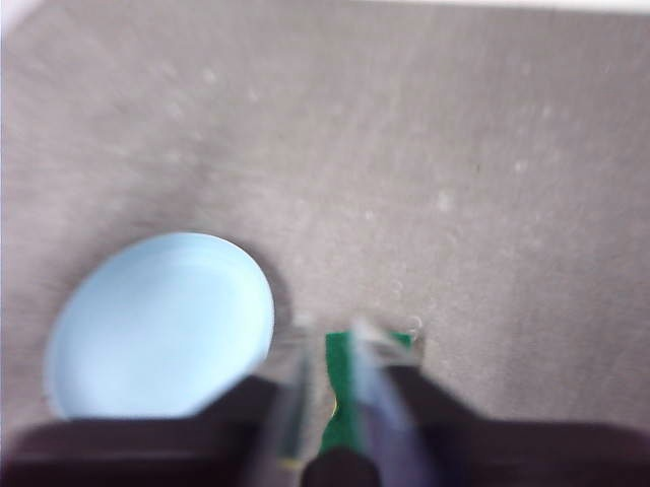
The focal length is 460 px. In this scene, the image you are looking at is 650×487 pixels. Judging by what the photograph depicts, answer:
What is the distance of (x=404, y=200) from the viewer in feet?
1.544

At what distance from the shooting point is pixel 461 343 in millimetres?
381

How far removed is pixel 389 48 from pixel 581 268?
38.0cm

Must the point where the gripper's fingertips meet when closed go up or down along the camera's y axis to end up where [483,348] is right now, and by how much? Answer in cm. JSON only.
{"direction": "down", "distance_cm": 6.1}

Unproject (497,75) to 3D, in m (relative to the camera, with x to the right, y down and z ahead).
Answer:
(0.197, -0.201, 0.552)

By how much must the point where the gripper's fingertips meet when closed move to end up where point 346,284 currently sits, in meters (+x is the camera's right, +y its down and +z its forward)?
(0.013, 0.014, 0.294)

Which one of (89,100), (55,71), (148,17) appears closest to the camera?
(89,100)

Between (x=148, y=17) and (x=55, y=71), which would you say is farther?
(x=148, y=17)

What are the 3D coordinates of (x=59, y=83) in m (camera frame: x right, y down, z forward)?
(-0.404, -0.234, 0.678)

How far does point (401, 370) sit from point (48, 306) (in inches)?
18.63

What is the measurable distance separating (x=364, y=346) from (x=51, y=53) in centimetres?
83.0

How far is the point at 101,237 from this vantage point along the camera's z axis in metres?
0.502

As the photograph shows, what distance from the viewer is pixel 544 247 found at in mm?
417

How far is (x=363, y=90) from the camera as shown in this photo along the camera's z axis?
573 mm

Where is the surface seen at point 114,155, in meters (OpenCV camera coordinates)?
(-0.272, -0.108, 0.573)

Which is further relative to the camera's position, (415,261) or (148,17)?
(148,17)

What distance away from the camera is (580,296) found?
0.387m

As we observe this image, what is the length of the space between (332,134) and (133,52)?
374 mm

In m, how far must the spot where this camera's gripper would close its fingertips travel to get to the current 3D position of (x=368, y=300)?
0.285

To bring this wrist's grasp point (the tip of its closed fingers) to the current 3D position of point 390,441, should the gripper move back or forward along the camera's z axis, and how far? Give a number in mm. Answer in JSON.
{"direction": "back", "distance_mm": 48}

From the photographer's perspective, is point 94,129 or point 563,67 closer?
point 563,67

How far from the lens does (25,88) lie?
26.93 inches

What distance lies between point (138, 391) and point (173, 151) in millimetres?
293

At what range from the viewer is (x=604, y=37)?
1.844 feet

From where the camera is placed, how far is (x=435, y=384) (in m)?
0.094

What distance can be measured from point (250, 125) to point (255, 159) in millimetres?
61

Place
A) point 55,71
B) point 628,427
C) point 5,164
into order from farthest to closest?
1. point 55,71
2. point 5,164
3. point 628,427
